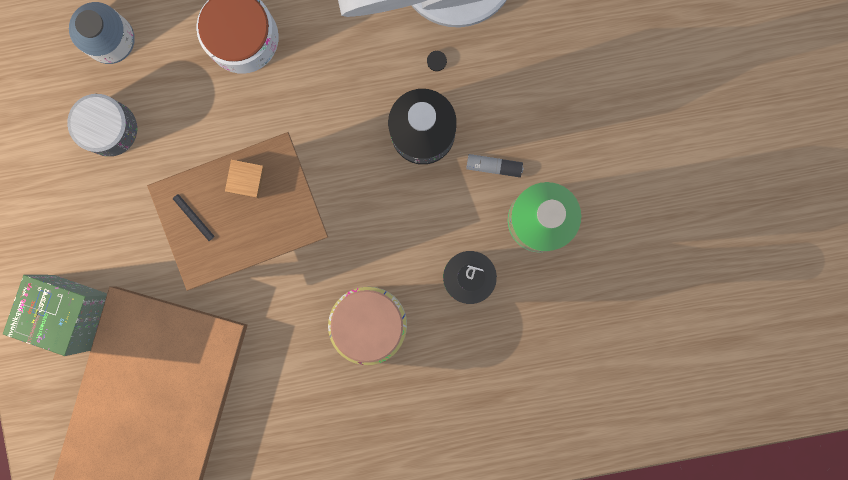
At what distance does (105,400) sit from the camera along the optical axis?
2899mm

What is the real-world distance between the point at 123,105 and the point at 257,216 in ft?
0.74

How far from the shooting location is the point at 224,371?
2899mm

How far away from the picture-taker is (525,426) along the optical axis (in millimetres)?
2959

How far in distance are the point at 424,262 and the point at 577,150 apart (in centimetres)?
22.4

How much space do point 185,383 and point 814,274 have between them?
0.75m

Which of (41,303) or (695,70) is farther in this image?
(695,70)

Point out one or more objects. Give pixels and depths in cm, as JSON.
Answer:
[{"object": "can", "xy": [102, 125], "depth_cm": 284.4}]

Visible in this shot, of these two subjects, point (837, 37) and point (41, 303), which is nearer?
point (41, 303)

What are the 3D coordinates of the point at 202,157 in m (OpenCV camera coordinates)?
(-0.261, -0.097, 2.966)

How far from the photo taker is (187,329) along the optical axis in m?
2.90

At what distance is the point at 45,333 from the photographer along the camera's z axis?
273.9 cm

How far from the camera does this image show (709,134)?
2.96 m

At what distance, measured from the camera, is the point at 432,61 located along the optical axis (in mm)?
2952

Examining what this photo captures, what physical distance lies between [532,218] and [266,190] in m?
0.31

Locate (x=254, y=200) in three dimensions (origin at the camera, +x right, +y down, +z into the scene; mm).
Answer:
(-190, -44, 2819)

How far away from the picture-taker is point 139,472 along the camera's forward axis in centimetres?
289.8
